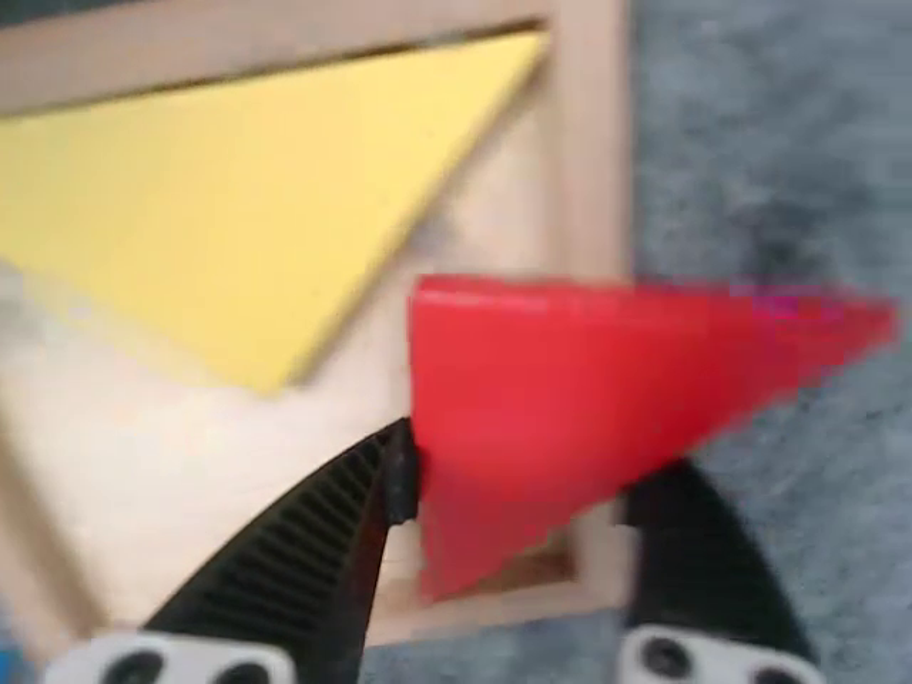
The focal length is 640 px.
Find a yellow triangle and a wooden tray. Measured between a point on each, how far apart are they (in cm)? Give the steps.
Yellow triangle: pixel (244, 214), depth ≈ 9.2 cm
Wooden tray: pixel (584, 171), depth ≈ 9.7 cm
Offset in the image plane ≈ 5.0 cm
Depth offset = 9.7 - 9.2 = 0.5 cm
Straight-line distance = √(offset in the image plane² + depth offset²) = √(5.0² + 0.5²) = 5.0 cm
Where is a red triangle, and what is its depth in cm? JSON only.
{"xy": [570, 413], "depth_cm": 11.1}
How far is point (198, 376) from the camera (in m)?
0.111
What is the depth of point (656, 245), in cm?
10.3
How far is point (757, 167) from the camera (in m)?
0.099
